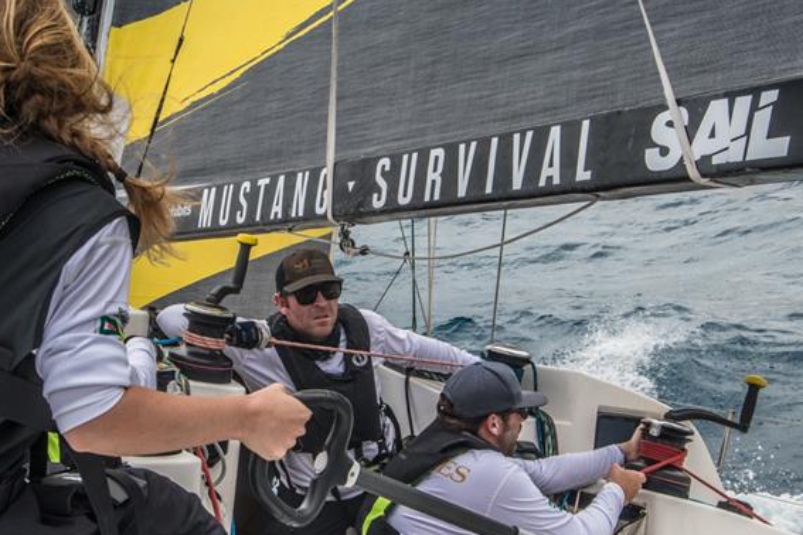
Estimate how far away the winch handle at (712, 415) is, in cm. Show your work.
Edges: (666, 419), (766, 378)
Real span ≈ 28.9 cm
Apparent span = √((766 - 666)² + (419 - 378)²) = 108 px
Focal length ≈ 890 px
Depth = focal length × real span / apparent span = 890 × 28.9 / 108 = 238.2 cm
